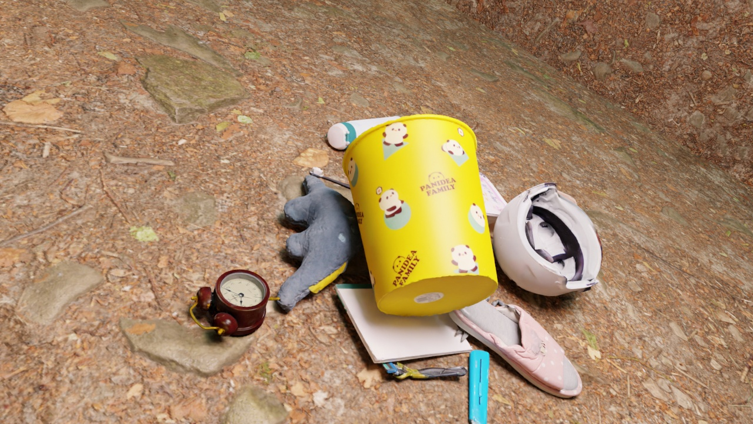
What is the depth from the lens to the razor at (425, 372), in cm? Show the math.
Edge pixels: (384, 368), (466, 373)
Physical size across the view ≈ 12.4 cm
Apparent size = √((466 − 384)² + (373 − 368)²) = 82 px
Focal length ≈ 540 px
Distance from the camera = focal length × physical size ÷ apparent size = 540 × 12.4 ÷ 82 = 81.7 cm
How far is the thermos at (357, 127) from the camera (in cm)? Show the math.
Edge pixels: (337, 149), (396, 115)
Physical size across the view ≈ 16.4 cm
Apparent size = √((396 − 337)² + (149 − 115)²) = 68 px
Distance from the camera = focal length × physical size ÷ apparent size = 540 × 16.4 ÷ 68 = 130.2 cm
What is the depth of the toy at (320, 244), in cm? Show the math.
Edge pixels: (307, 175), (298, 301)
Physical size across the view ≈ 21.9 cm
Apparent size = √((307 − 298)² + (301 − 175)²) = 126 px
Distance from the camera = focal length × physical size ÷ apparent size = 540 × 21.9 ÷ 126 = 93.9 cm
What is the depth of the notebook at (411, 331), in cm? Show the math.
Edge pixels: (338, 297), (472, 347)
Physical size across the view ≈ 23.1 cm
Apparent size = √((472 − 338)² + (347 − 297)²) = 143 px
Distance from the camera = focal length × physical size ÷ apparent size = 540 × 23.1 ÷ 143 = 87.2 cm
